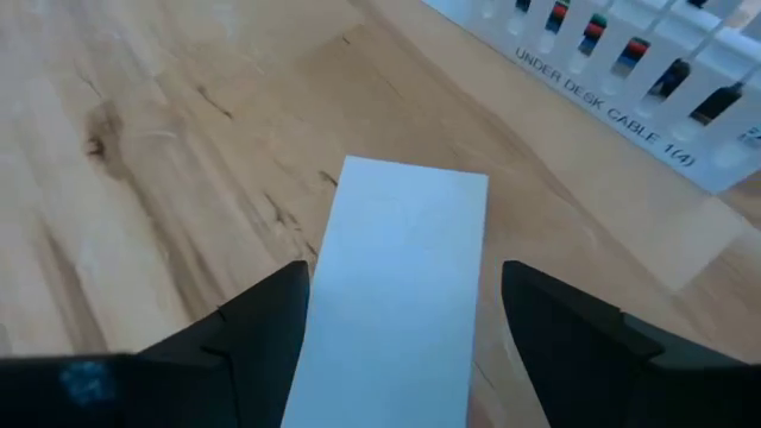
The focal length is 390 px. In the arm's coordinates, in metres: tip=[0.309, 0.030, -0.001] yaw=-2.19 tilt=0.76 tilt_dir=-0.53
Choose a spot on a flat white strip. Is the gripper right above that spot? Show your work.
Flat white strip: pixel (404, 262)
Spot straight below the gripper: (414, 280)
Offset right in the picture ≈ -0.002 m
Offset up in the picture ≈ 0.005 m
Picture right, in the arm's axes = (cos(yaw), sin(yaw)) = (cos(-2.19), sin(-2.19)) = (-0.580, -0.814)
Picture up, in the arm's axes = (-sin(yaw), cos(yaw)) = (0.814, -0.580)
Move = offset right * picture right + offset up * picture up = -0.002 * (-0.580, -0.814) + 0.005 * (0.814, -0.580) = (0.005, -0.001) m
Target = tip + move = (0.309, 0.030) + (0.005, -0.001) = (0.314, 0.029) m
Length of the move = sqrt(0.005^2 + (-0.001)^2) = 0.005 m
Lined up (within 0.02 m)? 0.005 < 0.02, so yes
